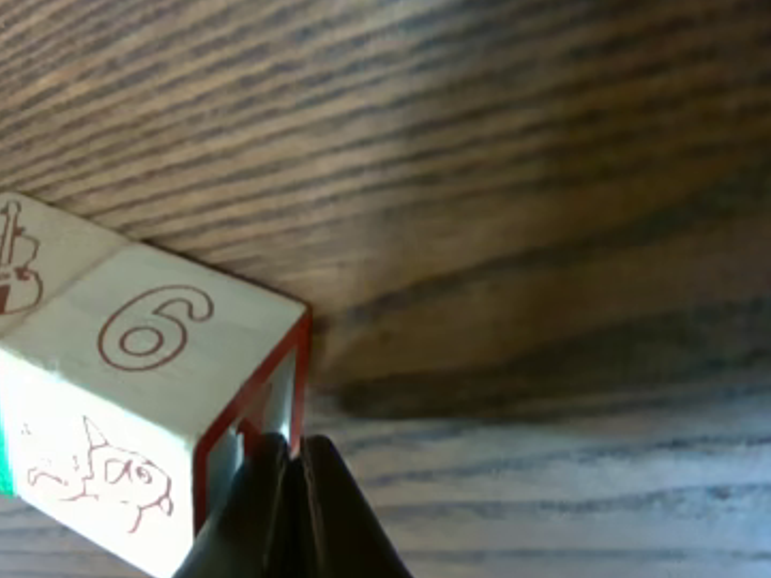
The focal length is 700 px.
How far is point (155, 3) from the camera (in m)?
0.087
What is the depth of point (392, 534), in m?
0.110
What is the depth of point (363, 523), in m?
0.067
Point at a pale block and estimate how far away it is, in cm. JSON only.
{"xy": [159, 356], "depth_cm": 8.8}
